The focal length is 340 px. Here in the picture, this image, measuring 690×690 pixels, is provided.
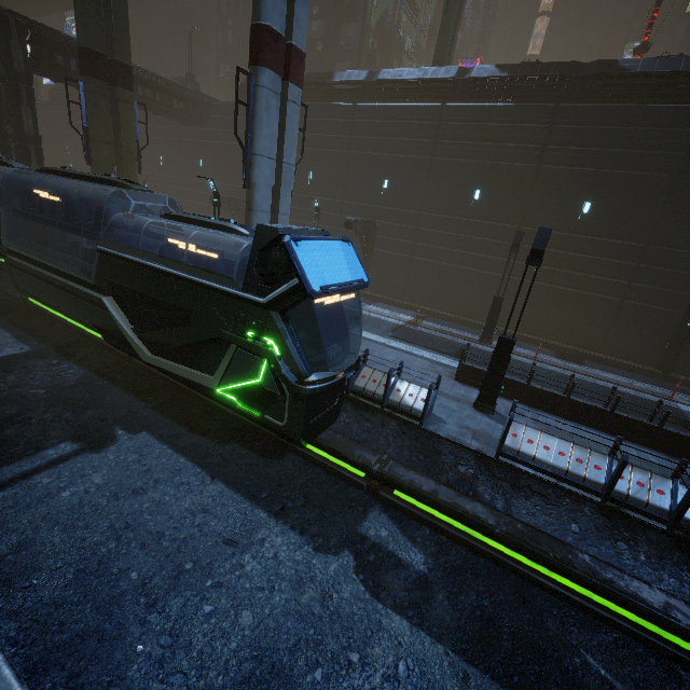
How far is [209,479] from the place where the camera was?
321 inches

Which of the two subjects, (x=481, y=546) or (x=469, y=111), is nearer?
(x=481, y=546)

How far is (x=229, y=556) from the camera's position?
6.48m

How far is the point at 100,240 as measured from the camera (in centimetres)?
980

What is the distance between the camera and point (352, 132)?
2355cm

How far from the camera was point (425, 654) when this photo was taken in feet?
18.0

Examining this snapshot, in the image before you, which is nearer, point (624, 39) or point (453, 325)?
point (453, 325)

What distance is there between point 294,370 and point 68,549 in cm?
512

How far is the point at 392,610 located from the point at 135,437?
7404 millimetres

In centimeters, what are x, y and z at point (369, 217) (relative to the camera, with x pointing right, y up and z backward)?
(170, 896, -2419)

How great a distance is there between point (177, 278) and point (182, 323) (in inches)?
46.4

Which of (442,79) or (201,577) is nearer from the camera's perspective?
(201,577)

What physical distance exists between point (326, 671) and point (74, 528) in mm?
5224

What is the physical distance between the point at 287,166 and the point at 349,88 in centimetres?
1471

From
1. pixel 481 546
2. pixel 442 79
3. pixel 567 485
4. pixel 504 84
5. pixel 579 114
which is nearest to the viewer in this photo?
pixel 481 546

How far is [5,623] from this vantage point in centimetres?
505

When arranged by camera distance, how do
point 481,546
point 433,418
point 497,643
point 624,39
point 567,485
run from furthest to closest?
point 624,39, point 433,418, point 567,485, point 481,546, point 497,643

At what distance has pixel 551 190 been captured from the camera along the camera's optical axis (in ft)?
61.7

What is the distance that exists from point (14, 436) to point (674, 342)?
86.5ft

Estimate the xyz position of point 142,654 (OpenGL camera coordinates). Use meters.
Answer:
(-2.90, -4.45, -4.96)

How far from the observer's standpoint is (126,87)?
1688 cm

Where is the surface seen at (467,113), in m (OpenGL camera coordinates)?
(6.99, 13.22, -19.72)

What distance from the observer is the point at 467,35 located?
5331cm
